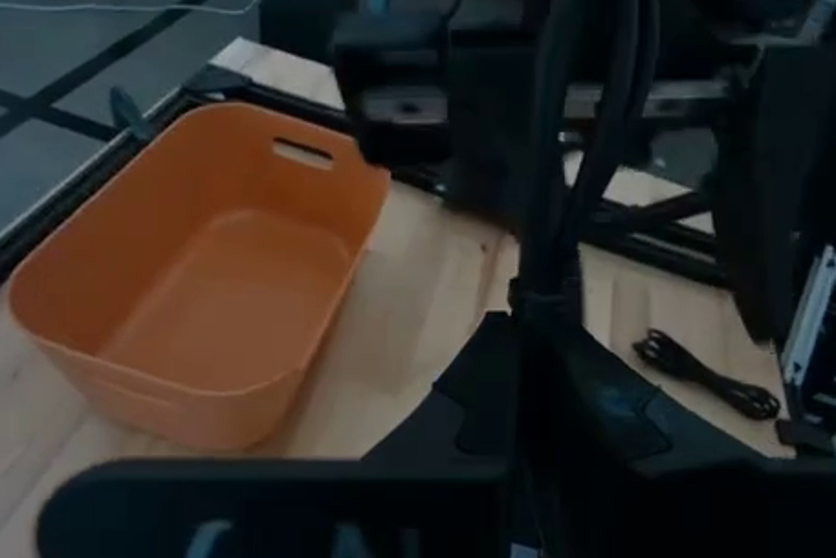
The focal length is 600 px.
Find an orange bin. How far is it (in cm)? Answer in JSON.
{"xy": [176, 294], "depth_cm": 52.6}
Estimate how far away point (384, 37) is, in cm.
17.3
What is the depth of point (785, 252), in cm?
15.1
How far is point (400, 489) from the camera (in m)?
0.035
